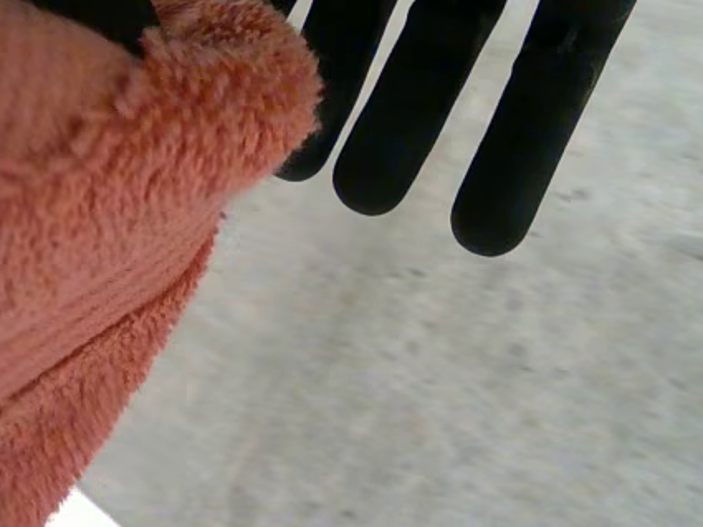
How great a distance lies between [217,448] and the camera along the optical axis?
0.745 m

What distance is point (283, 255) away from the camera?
74.9cm

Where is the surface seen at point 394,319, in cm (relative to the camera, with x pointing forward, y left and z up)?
(71.2, -4.5, -6.0)

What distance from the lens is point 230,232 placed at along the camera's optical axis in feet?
2.521

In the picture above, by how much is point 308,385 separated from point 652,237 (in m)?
0.381

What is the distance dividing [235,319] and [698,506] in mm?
489

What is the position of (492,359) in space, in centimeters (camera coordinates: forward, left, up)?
(68.3, -14.1, -9.7)

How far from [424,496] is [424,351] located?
0.480 feet

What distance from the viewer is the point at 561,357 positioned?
0.667 metres

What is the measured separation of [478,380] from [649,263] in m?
0.200

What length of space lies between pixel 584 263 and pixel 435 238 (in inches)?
5.85

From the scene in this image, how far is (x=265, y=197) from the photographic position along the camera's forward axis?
0.763m

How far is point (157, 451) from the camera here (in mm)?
760

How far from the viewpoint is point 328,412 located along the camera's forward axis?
71.8 centimetres

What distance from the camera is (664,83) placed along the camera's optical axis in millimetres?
673

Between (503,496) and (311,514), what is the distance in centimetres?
20.0

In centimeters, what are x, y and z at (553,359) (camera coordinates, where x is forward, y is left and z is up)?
(66.8, -19.7, -9.4)

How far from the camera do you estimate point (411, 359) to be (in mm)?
703
